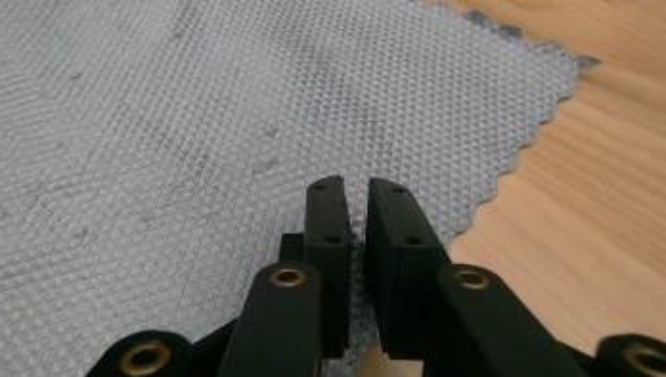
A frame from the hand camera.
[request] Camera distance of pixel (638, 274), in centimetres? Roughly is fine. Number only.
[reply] 11
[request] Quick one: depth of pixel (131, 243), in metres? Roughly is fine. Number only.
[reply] 0.10
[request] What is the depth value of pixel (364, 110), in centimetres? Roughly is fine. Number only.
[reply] 12
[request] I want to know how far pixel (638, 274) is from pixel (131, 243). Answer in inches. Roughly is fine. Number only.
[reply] 5
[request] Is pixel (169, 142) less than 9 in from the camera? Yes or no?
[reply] yes
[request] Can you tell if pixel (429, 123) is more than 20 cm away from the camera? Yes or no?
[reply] no
